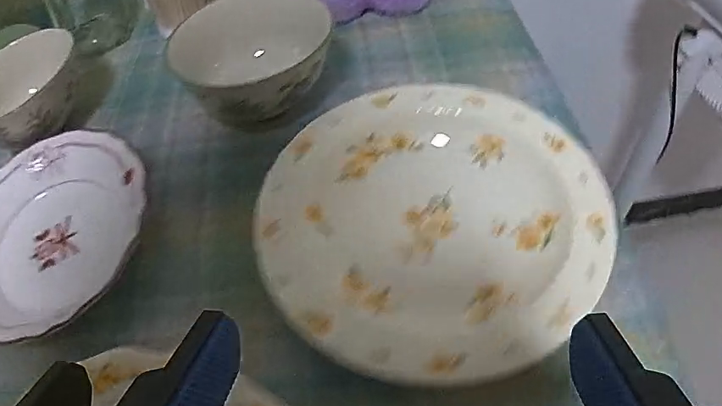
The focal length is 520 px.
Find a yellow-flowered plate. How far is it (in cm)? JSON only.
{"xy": [433, 230], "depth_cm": 32.0}
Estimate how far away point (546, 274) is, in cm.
27.7
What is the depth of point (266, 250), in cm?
27.8
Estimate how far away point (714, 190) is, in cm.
115.4
